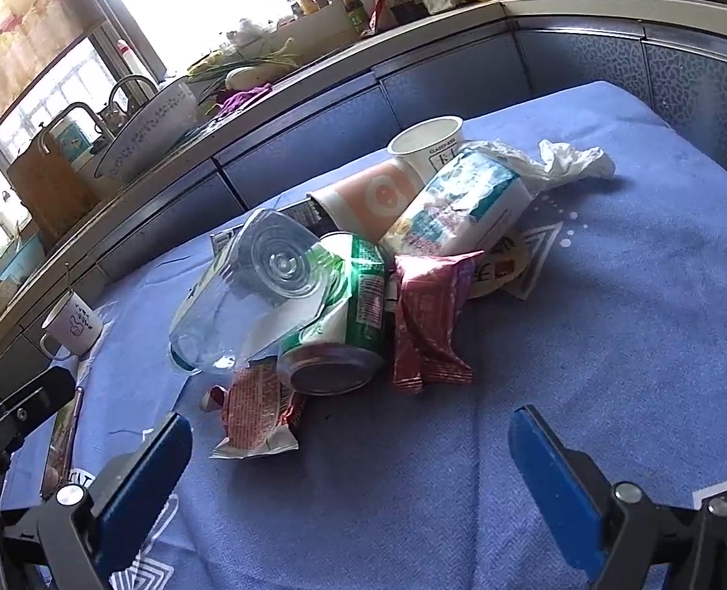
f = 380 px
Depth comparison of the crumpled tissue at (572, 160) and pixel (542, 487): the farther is the crumpled tissue at (572, 160).
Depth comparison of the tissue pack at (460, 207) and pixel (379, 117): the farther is pixel (379, 117).
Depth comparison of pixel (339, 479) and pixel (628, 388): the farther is pixel (339, 479).
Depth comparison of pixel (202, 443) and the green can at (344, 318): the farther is pixel (202, 443).
